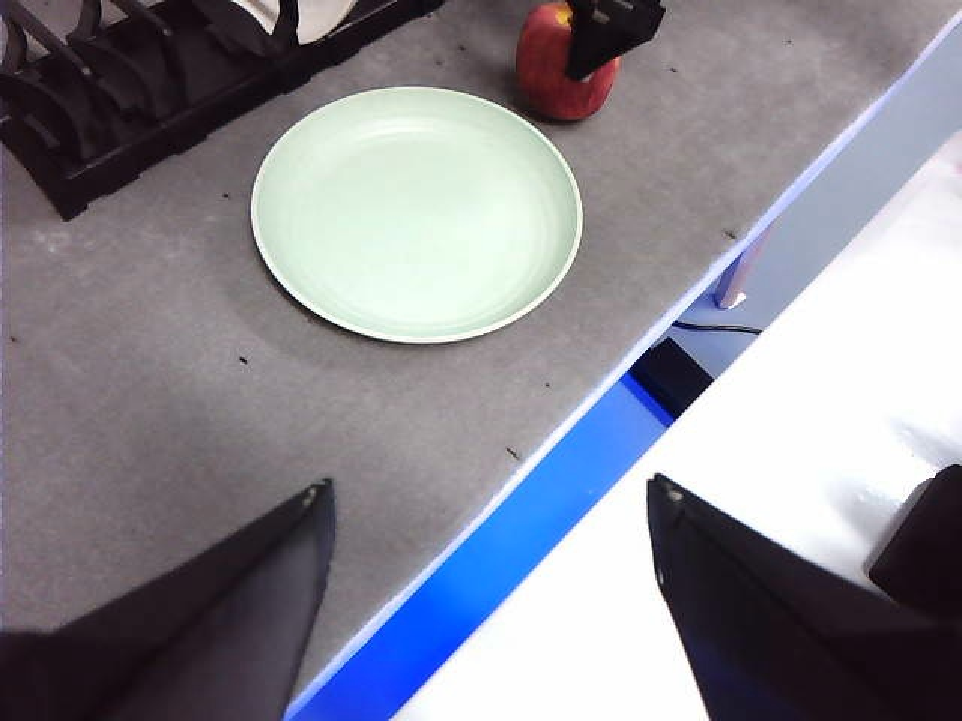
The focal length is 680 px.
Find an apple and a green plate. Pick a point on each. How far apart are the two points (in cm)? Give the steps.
Apple: pixel (562, 98), depth: about 46.2 cm
Green plate: pixel (415, 211), depth: about 43.7 cm
Difference across the image: about 12.6 cm
Depth difference = 46.2 - 43.7 = 2.5 cm
Straight-line distance = sqrt(difference across the image^2 + depth difference^2) = sqrt(12.6^2 + 2.5^2) = 12.8 cm
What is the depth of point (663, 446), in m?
0.380
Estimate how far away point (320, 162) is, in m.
0.445
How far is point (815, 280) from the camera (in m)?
0.444
